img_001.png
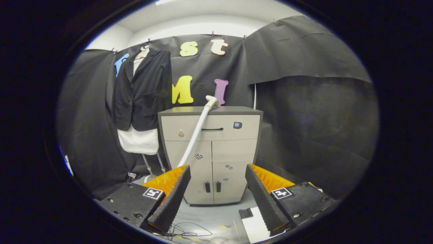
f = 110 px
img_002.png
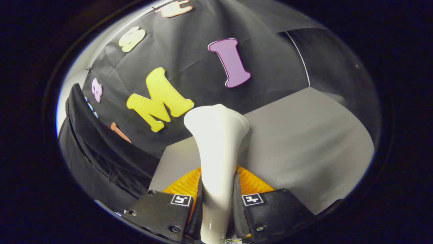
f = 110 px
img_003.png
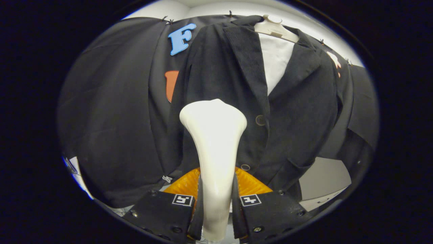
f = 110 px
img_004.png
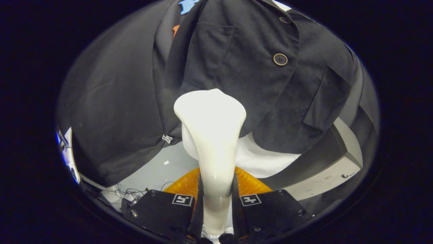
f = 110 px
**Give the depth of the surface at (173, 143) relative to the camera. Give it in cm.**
36.0 cm.

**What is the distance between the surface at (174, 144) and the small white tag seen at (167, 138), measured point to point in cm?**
3.7 cm.

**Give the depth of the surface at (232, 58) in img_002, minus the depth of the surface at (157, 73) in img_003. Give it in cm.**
-17.1 cm.

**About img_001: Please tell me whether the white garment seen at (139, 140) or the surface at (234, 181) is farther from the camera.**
The surface at (234, 181).

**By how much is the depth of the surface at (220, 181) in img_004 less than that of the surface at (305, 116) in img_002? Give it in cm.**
4.9 cm.

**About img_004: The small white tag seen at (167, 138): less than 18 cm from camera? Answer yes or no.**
No.

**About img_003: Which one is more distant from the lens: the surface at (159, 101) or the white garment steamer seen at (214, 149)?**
The surface at (159, 101).

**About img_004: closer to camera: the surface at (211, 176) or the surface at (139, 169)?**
The surface at (211, 176).

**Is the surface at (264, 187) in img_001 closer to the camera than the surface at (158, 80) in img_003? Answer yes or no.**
Yes.

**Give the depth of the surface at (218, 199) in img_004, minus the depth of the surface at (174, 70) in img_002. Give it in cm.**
-38.5 cm.

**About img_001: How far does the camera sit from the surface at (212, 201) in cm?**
72.4 cm.

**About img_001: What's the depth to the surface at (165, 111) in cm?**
52.5 cm.

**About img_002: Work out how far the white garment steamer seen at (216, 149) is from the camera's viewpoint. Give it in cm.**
11.7 cm.

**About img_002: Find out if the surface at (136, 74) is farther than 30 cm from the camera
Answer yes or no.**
Yes.

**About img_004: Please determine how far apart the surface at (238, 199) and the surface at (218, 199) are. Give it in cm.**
3.7 cm.

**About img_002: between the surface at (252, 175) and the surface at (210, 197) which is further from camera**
The surface at (252, 175).

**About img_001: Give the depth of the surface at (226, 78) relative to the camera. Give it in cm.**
106.3 cm.

